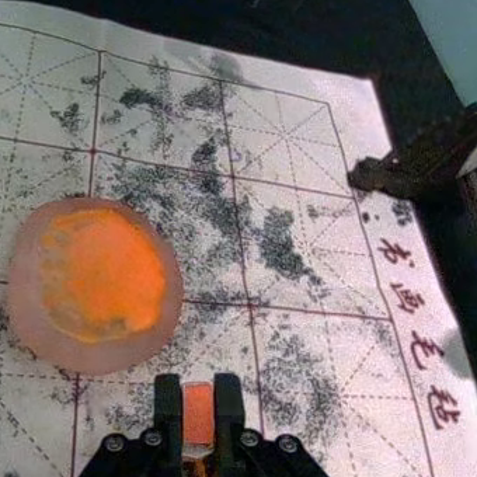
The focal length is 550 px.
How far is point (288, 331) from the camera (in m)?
0.328
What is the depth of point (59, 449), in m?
0.258
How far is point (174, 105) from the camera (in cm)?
41.2
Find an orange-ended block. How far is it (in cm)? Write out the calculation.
Location: (197, 394)
Edge pixels: (199, 383), (199, 445)
Size in the image = 445 - 383 = 62 px
Physical size ≈ 1.7 cm
Distance from the camera = focal length · physical size / size in the image = 550 · 1.7 / 62 = 15.1 cm
